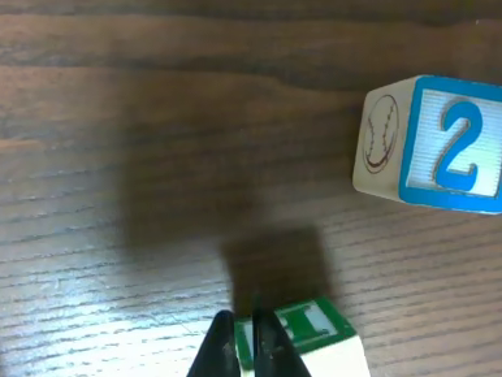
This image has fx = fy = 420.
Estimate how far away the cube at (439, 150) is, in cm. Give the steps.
True size ≈ 2.9 cm
Opposite edges: (431, 205), (452, 78)
Size in the image = √((452 - 431)² + (205 - 78)²) = 129 px
Depth = focal length × true size / size in the image = 420 × 2.9 / 129 = 9.4 cm
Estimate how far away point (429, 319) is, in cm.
13.4
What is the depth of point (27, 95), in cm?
11.6
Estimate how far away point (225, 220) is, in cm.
12.5
